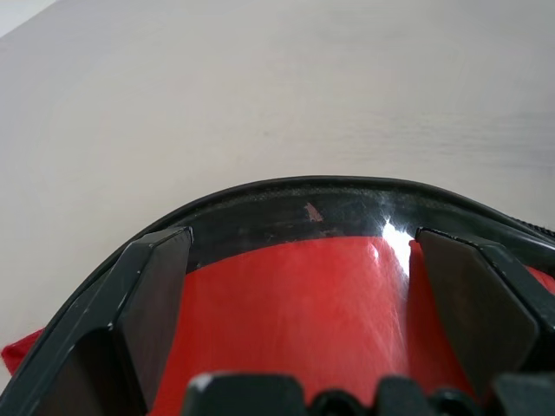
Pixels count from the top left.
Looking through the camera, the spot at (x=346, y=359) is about 3.7 inches away.
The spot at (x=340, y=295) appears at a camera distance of 4.1 inches.
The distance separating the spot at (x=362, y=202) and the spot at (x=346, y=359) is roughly 2.1 inches.
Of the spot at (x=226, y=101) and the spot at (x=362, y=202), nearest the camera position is the spot at (x=362, y=202).
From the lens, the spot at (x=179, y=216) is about 5.2 inches away.
